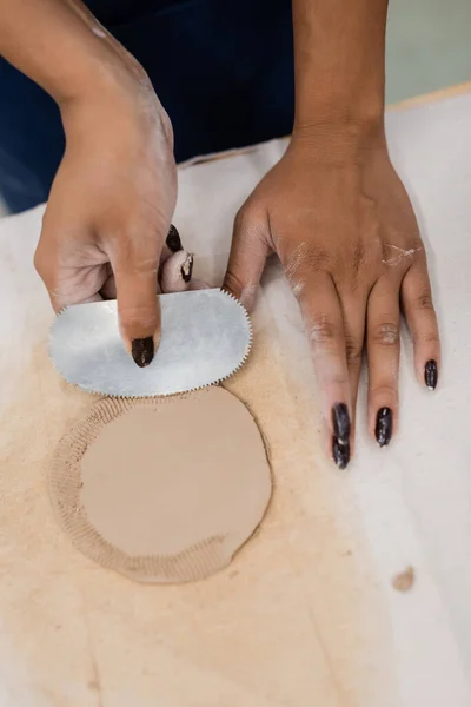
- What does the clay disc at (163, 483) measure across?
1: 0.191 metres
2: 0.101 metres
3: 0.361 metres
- 2
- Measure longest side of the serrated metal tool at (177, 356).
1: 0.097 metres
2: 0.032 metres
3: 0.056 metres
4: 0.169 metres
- 1
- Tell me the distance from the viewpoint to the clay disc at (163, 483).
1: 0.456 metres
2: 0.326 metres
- 1
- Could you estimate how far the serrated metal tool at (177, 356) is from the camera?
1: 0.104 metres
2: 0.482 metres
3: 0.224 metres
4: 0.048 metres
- 2
